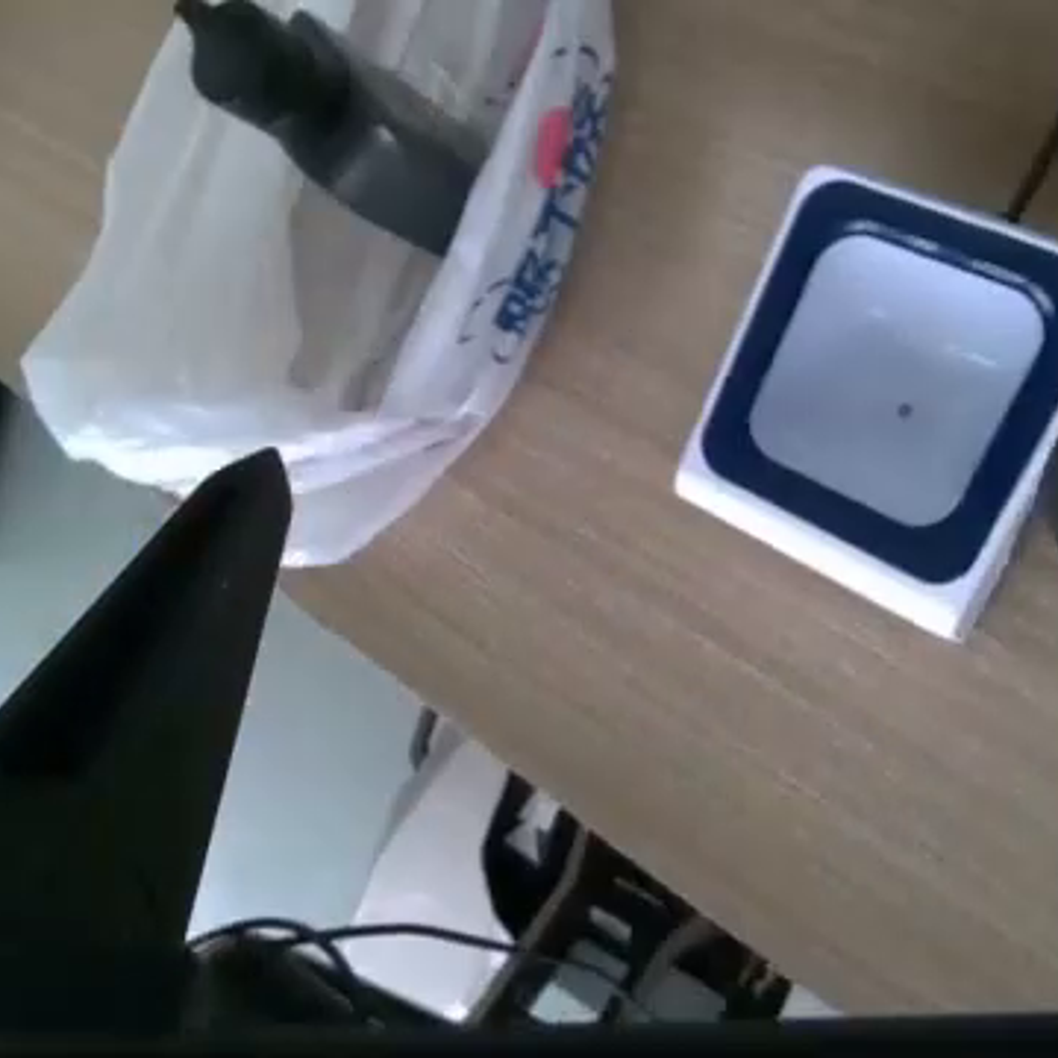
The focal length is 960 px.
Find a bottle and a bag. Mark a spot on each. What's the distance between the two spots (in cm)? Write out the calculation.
Bottle: pixel (371, 142), depth ≈ 32.8 cm
Bag: pixel (263, 327), depth ≈ 42.5 cm
Offset in the image plane ≈ 8.2 cm
Depth offset = 42.5 − 32.8 = 9.7 cm
Total distance = √(offset in the image plane² + depth offset²) = √(8.2² + 9.7²) = 12.7 cm
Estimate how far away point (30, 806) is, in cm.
7.5
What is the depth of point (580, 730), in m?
0.367
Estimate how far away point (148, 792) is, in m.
0.087
